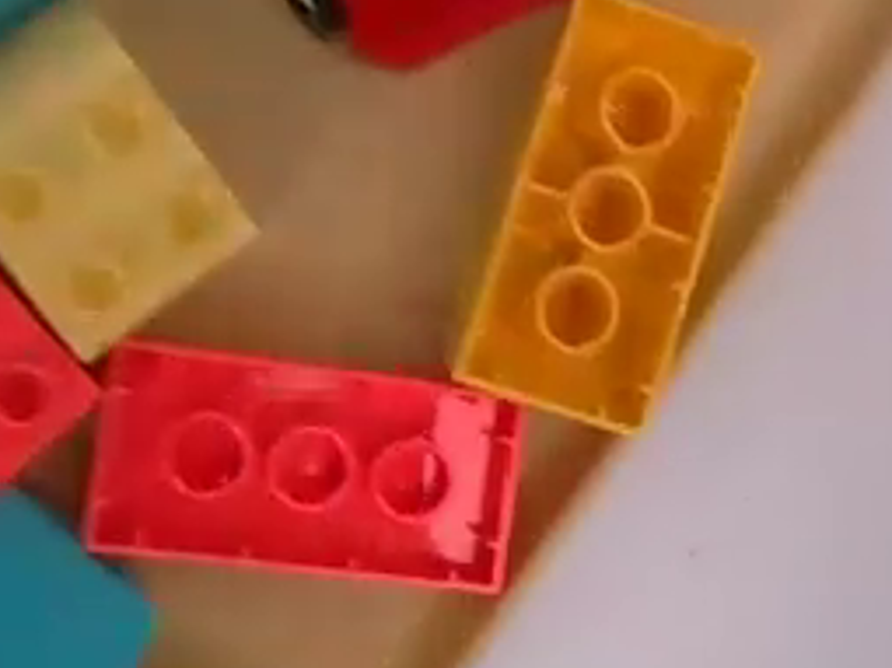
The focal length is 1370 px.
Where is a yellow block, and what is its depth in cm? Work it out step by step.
Position in the image: (610, 211)
Edge pixels: (548, 406), (677, 18)
Apparent span = √((677 − 548)² + (406 − 18)²) = 409 px
True span ≈ 6.4 cm
Depth = focal length × true span / apparent span = 1370 × 6.4 / 409 = 21.4 cm
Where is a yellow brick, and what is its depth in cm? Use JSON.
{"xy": [50, 141], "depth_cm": 19.6}
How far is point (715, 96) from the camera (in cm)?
21.6
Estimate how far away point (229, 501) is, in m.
0.209
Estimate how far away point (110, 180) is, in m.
0.198
